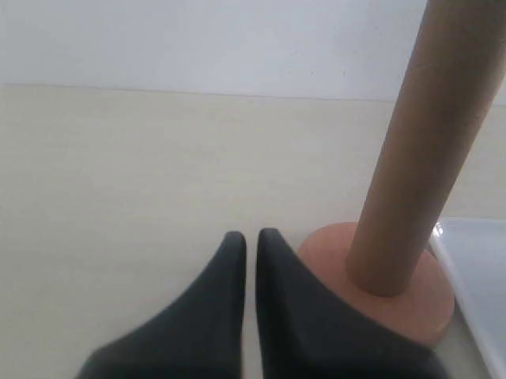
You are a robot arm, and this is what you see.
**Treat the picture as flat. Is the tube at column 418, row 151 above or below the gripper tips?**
In the picture, the tube at column 418, row 151 is above the gripper tips.

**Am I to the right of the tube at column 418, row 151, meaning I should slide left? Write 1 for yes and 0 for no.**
0

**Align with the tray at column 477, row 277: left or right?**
Confirmed: right.

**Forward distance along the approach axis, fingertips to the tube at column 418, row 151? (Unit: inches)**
It's 4.3 in.

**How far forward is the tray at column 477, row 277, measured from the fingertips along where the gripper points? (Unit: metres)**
0.191 m or so.

